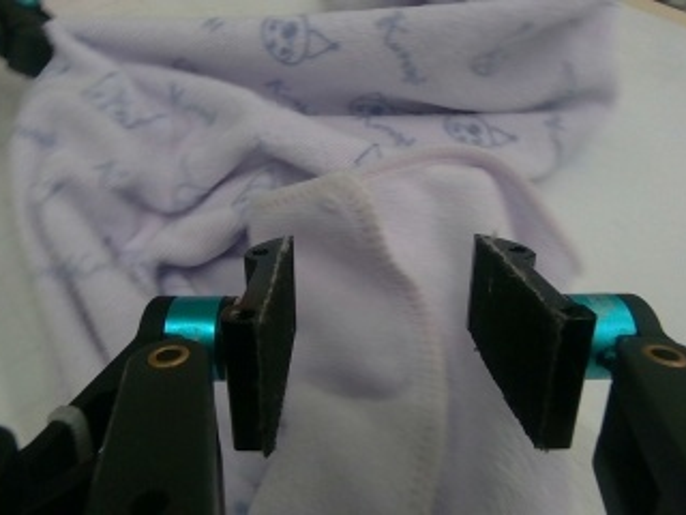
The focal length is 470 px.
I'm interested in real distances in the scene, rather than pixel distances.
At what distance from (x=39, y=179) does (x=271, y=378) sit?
0.491ft

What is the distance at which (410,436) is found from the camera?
0.109 meters

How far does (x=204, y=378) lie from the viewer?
62mm

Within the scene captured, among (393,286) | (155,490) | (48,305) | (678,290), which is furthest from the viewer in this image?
(678,290)

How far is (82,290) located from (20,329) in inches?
1.50

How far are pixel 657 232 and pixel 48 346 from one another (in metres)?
0.248

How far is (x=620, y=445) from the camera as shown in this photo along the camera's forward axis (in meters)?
0.066

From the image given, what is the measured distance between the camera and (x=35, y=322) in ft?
0.551

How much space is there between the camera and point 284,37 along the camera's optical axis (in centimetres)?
19.9

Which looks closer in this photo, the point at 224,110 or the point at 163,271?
the point at 163,271

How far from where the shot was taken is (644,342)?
70 mm

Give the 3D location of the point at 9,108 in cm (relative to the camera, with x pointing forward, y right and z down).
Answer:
(24.0, -17.5, -7.8)

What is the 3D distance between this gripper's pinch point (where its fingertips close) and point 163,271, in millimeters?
92

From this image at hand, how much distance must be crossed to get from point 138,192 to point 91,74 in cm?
6.0

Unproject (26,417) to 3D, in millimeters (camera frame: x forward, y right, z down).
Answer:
(147, -102, 51)

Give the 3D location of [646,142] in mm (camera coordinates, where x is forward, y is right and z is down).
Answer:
(239, 155, -59)

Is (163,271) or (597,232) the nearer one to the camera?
(163,271)

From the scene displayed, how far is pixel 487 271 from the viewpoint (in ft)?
0.314

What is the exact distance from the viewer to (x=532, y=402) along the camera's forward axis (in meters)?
0.077

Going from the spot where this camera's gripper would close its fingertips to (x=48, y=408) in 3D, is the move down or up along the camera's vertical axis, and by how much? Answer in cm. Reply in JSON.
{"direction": "down", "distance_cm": 4.2}

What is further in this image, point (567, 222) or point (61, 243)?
point (567, 222)

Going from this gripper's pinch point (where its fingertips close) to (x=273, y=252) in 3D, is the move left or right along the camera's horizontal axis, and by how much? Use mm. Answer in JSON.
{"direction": "left", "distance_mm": 21}

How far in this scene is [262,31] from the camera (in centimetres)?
19.9

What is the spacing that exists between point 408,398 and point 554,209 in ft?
0.446

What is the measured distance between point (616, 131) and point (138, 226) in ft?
0.782

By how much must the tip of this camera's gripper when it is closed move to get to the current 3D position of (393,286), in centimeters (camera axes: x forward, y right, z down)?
(1.4, 0.7, 0.1)

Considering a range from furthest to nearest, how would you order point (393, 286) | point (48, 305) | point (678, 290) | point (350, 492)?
point (678, 290) → point (48, 305) → point (393, 286) → point (350, 492)
